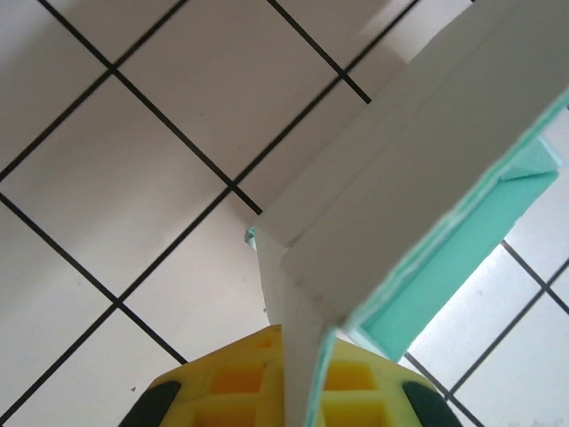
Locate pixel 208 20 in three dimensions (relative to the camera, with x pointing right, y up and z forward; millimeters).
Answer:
(-46, 120, 215)

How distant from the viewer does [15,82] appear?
205 mm

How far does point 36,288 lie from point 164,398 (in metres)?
0.197

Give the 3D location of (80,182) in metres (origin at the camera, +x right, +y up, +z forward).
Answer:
(-0.121, 0.020, 0.209)

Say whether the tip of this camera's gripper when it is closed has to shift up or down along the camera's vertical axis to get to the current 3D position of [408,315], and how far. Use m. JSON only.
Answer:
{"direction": "down", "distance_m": 0.025}

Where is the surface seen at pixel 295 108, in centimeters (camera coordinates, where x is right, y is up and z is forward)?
(0.8, 6.8, 22.1)

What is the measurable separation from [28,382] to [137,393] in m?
0.064

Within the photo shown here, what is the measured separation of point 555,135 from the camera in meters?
0.238

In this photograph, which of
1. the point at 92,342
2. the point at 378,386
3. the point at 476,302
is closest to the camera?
the point at 378,386

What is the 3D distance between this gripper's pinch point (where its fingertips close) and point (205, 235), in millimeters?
135

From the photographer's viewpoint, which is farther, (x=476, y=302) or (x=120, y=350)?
(x=476, y=302)

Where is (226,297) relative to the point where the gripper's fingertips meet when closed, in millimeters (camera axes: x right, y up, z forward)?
(-37, -17, 125)

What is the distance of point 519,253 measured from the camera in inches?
9.35

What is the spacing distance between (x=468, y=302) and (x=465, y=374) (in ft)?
0.159

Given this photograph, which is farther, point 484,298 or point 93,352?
point 484,298

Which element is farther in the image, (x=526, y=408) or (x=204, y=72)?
(x=526, y=408)

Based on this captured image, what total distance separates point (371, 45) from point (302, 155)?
84 millimetres

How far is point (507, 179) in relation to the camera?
0.750 feet

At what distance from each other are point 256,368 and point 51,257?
0.193 meters

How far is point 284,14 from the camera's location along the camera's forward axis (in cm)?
21.9

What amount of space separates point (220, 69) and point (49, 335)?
0.192 metres

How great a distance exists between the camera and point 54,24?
0.206 meters

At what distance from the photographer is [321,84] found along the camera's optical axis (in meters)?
0.222

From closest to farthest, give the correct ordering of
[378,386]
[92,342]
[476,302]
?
[378,386] < [92,342] < [476,302]

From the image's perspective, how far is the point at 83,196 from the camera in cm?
21.0

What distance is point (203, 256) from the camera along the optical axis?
8.56 inches

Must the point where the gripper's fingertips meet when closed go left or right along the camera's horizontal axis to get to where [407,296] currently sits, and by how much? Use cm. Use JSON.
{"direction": "right", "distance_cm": 7.6}
